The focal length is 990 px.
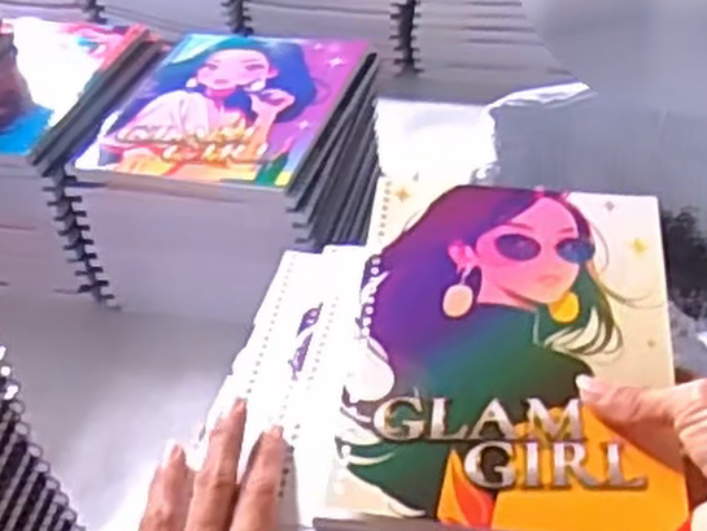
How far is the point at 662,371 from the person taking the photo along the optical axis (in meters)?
0.45

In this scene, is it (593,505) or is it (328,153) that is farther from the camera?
(328,153)

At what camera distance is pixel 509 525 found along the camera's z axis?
0.41 meters

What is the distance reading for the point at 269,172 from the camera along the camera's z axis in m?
0.59

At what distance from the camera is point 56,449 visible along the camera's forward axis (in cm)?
58.8

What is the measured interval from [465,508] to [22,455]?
197mm

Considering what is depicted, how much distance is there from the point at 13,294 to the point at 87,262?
73 mm

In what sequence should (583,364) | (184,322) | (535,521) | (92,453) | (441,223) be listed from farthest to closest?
(184,322) > (92,453) > (441,223) > (583,364) > (535,521)

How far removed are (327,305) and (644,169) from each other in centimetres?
29.4

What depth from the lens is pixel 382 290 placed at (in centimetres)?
48.4

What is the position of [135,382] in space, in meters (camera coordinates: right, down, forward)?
(-0.139, 0.074, 0.633)

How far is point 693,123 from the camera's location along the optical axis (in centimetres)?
69.1

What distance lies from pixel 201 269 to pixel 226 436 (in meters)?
0.22

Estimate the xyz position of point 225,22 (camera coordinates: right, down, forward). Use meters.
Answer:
(-0.122, -0.231, 0.929)

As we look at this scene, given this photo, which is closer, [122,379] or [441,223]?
[441,223]

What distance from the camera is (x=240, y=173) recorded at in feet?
1.95

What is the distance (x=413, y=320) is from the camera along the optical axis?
472 mm

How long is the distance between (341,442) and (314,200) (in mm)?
218

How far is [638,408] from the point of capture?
1.384ft

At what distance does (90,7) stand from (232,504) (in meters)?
0.67

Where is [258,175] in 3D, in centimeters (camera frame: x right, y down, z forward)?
(-5.7, -5.4, 59.1)

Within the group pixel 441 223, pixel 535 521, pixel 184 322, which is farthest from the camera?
pixel 184 322

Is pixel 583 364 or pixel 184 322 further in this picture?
pixel 184 322
